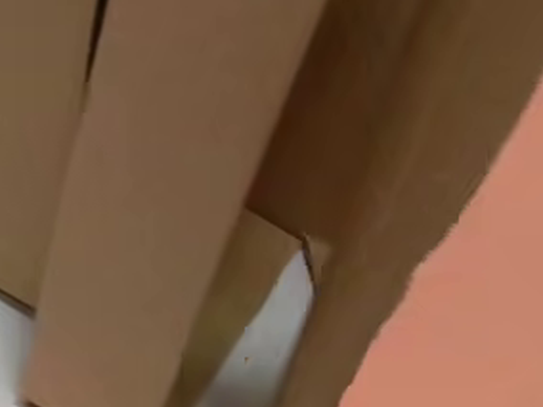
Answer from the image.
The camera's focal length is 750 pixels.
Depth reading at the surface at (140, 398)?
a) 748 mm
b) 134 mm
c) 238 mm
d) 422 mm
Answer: c) 238 mm
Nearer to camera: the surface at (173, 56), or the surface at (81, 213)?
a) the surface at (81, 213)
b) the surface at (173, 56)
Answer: b) the surface at (173, 56)
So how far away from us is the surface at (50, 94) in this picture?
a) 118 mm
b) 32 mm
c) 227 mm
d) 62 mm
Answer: c) 227 mm
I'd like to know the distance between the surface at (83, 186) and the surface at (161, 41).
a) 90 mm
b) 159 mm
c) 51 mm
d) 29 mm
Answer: c) 51 mm
